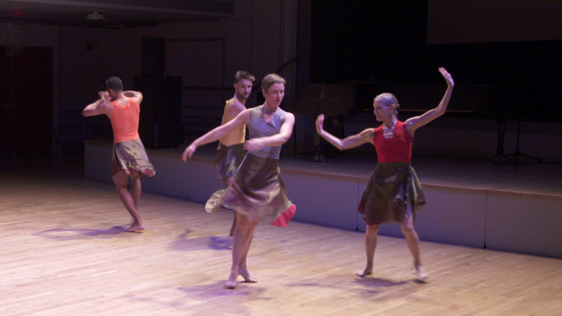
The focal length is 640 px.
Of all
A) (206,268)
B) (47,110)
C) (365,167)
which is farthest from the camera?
(47,110)

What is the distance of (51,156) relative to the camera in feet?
39.5

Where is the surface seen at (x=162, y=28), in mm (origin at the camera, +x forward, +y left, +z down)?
(12617, 2342, -2546)

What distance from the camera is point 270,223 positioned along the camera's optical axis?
13.4 feet

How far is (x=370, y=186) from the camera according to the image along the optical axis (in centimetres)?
455

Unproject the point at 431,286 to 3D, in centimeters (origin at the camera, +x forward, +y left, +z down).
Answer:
(449, -106, 90)

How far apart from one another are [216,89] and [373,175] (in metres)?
7.60

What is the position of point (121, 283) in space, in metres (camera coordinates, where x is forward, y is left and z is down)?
(4.40, 1.10, 0.86)

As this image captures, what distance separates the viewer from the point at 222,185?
7.70 m

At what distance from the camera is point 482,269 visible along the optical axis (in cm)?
502

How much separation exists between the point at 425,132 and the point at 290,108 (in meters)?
2.52

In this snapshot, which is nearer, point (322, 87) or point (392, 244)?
point (392, 244)

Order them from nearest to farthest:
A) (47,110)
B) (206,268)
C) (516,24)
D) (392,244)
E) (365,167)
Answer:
(206,268) < (392,244) < (365,167) < (516,24) < (47,110)

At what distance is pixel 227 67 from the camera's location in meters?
11.6

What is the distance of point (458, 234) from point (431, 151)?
3841 mm

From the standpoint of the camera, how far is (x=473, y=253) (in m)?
5.61

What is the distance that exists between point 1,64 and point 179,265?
8.10m

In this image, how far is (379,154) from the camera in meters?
4.50

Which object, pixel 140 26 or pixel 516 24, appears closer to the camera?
pixel 516 24

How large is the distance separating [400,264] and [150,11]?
6.41 m

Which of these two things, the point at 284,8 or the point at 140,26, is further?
the point at 140,26

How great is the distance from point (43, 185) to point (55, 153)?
3.64 metres

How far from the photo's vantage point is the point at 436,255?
5.50 m
